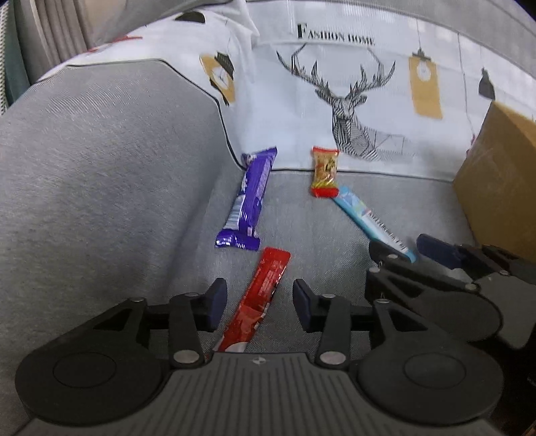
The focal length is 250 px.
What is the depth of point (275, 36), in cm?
30.9
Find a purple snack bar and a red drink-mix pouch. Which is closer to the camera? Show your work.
Purple snack bar: pixel (239, 232), depth ≈ 22.0 cm
Red drink-mix pouch: pixel (254, 305), depth ≈ 17.8 cm
Depths: 17.8 < 22.0
Closer: red drink-mix pouch
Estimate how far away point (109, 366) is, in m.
0.049
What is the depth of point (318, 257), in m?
0.215
